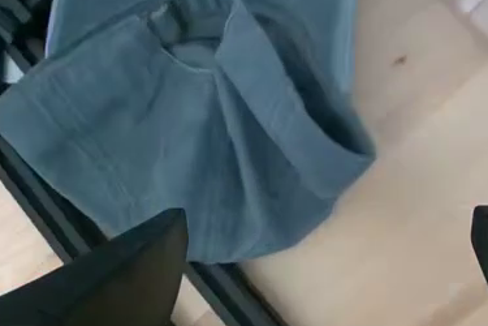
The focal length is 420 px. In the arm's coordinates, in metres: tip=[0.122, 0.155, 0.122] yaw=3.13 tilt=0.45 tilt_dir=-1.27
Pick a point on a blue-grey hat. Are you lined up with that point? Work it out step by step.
Blue-grey hat: pixel (191, 115)
Spot straight below the gripper: (337, 201)
Gap right in the picture ≈ -0.077 m
Gap up in the picture ≈ 0.045 m
Picture right, in the arm's axes = (cos(yaw), sin(yaw)) = (cos(3.13), sin(3.13)) = (-1.000, 0.012)
Picture up, in the arm's axes = (-sin(yaw), cos(yaw)) = (-0.012, -1.000)
Move = gap right * picture right + gap up * picture up = -0.077 * (-1.000, 0.012) + 0.045 * (-0.012, -1.000) = (0.076, -0.046) m
Goal = tip + move = (0.122, 0.155) + (0.076, -0.046) = (0.198, 0.109) m
Length of the move = sqrt(0.076^2 + (-0.046)^2) = 0.089 m
Lined up (within 0.02 m)? 0.089 >= 0.02, so no
